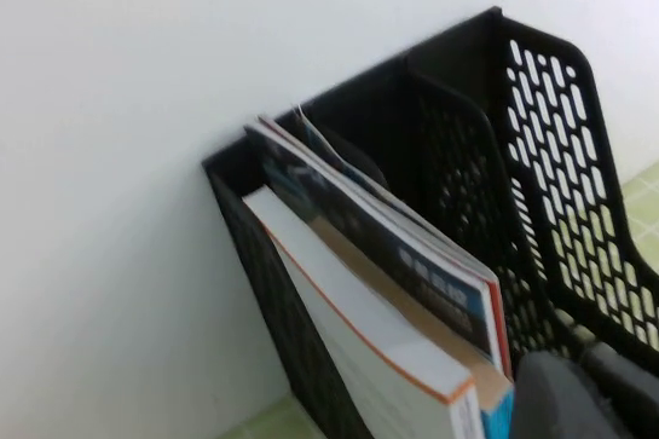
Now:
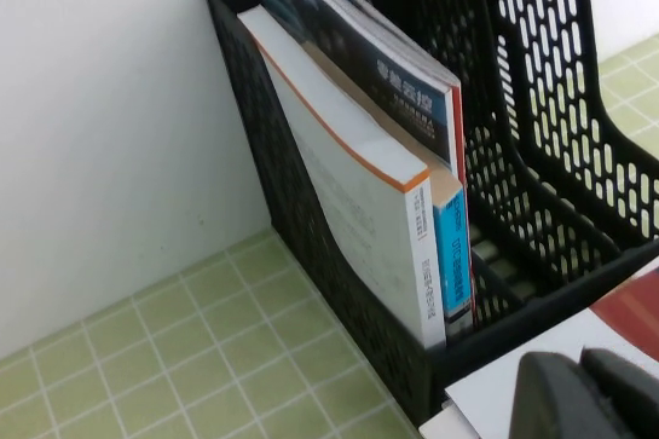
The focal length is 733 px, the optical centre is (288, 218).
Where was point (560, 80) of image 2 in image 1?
[585, 222]
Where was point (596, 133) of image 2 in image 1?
[632, 276]
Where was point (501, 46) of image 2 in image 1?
[516, 188]
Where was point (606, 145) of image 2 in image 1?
[643, 289]
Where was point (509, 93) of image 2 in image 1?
[531, 234]
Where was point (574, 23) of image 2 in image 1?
[595, 168]
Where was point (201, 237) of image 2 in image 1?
[216, 414]
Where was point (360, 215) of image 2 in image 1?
[395, 409]
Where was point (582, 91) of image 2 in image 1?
[611, 234]
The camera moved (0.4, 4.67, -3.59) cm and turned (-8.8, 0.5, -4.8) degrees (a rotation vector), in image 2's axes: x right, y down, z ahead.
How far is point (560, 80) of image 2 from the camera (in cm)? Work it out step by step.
In image 1: (585, 222)
Lens distortion: small
Without the rotation = (585, 222) rotated by (8.8, -0.5, 4.8) degrees = (583, 134)
Shift in y = 134 - 80 = 54 px
Pixels from centre = 134 - 218 = -84 px
Depth = (focal length × move down - pixels from centre × move ahead) / shift = (733 × 4.67 - (-84) × (-3.59)) / 54 = (3423.11 - 301.56) / 54 = 3121.55 / 54 = 57.8 cm
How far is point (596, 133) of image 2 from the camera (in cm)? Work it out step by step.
In image 1: (632, 276)
Lens distortion: small
Without the rotation = (632, 276) rotated by (8.8, -0.5, 4.8) degrees = (622, 191)
Shift in y = 191 - 133 = 58 px
Pixels from centre = 191 - 218 = -27 px
Depth = (focal length × move down - pixels from centre × move ahead) / shift = (733 × 4.67 - (-27) × (-3.59)) / 58 = (3423.11 - 96.93) / 58 = 3326.18 / 58 = 57.3 cm
